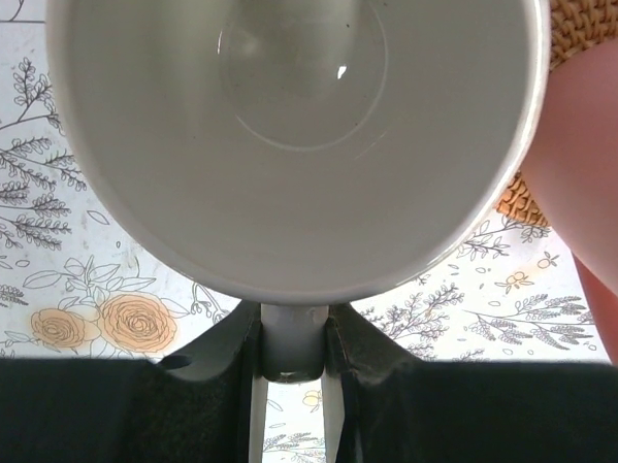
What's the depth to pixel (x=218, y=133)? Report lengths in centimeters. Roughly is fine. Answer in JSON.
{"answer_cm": 12}
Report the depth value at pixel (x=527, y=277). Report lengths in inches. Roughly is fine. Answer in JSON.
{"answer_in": 8}
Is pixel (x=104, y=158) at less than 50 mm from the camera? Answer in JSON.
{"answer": false}
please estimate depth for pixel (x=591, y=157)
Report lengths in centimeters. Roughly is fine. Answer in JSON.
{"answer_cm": 11}
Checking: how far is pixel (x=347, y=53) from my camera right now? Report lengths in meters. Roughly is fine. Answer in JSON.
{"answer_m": 0.12}
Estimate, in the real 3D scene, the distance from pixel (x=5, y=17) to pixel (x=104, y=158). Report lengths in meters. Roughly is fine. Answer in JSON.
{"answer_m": 0.10}
